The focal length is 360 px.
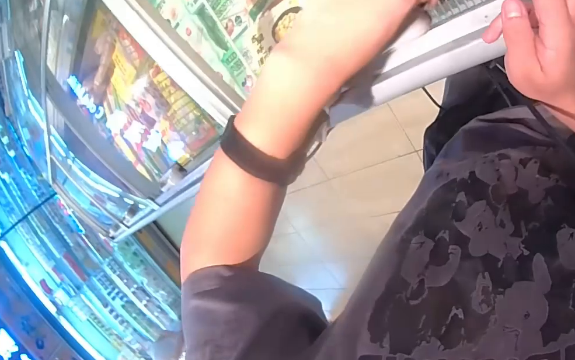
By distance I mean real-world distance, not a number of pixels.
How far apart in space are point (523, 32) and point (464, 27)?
0.12 metres

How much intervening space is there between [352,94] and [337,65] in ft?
0.59

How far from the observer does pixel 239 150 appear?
295 mm

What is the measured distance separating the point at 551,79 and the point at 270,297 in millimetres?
293

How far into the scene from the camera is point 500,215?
0.28 m

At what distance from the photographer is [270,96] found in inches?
10.99

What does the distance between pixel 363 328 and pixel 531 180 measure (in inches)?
9.50

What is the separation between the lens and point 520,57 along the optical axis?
0.21 metres

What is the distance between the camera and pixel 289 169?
309 mm

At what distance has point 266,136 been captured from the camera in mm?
287

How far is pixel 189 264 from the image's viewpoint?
336mm

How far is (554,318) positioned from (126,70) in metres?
1.55

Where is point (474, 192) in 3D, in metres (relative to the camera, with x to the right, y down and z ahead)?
(0.174, 0.011, 0.303)

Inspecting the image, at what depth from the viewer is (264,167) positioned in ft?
0.96

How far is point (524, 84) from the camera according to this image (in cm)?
22.7

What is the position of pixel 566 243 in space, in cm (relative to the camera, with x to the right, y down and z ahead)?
(20.6, 4.7, 20.6)

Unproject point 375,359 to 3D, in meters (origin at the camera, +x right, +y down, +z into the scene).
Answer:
(0.053, 0.118, 0.209)
